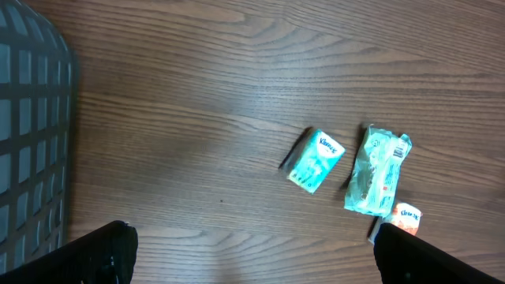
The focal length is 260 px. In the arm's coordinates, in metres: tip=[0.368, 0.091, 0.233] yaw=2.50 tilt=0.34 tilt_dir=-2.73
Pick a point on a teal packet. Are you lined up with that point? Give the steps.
Teal packet: pixel (384, 149)
Where the gripper would land: (221, 138)
Offset right in the picture ≈ 0.216 m
Offset up in the picture ≈ -0.016 m
Picture right, in the arm's axes = (cos(yaw), sin(yaw)) = (cos(2.50), sin(2.50)) = (-0.801, 0.598)
Picture up, in the arm's axes = (-sin(yaw), cos(yaw)) = (-0.598, -0.801)
Move = offset right * picture right + offset up * picture up = 0.216 * (-0.801, 0.598) + (-0.016) * (-0.598, -0.801) = (-0.163, 0.142) m
Target = tip + move = (0.368, 0.091) + (-0.163, 0.142) = (0.205, 0.233) m
Distance to move = sqrt((-0.163)^2 + 0.142^2) = 0.216 m
Lined up (within 0.02 m)? 0.216 >= 0.02, so no
